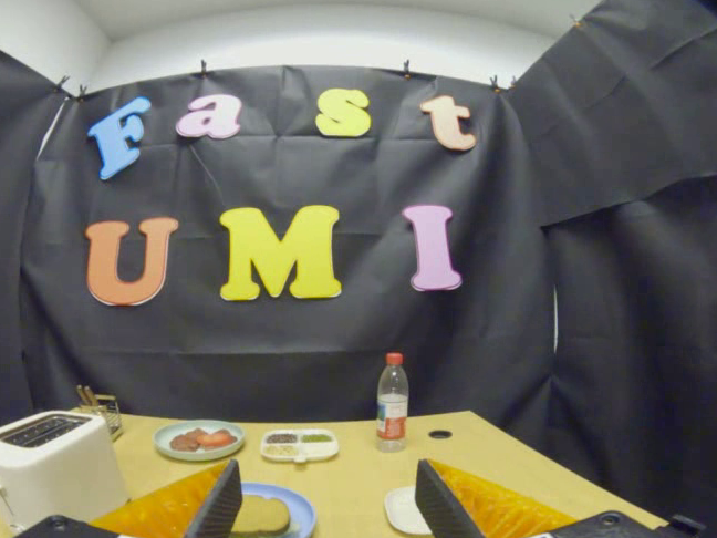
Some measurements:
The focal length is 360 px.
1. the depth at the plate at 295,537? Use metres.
0.300m
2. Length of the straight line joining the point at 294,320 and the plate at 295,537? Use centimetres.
73.1cm
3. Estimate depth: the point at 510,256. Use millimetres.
1095mm
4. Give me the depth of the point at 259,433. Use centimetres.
73.0cm
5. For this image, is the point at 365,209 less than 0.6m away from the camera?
nope
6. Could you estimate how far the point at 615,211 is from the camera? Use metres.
0.811m
